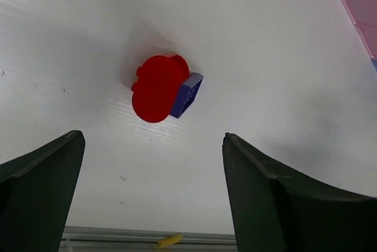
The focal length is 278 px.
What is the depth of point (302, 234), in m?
0.06
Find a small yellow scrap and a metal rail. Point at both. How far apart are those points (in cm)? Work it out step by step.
Small yellow scrap: pixel (169, 241), depth ≈ 41.8 cm
Metal rail: pixel (147, 241), depth ≈ 40.6 cm
Offset in the image plane ≈ 3.3 cm
Depth offset = 41.8 − 40.6 = 1.2 cm
Total distance = √(offset in the image plane² + depth offset²) = √(3.3² + 1.2²) = 3.5 cm
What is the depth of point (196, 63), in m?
0.29
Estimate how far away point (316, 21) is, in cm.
31.7
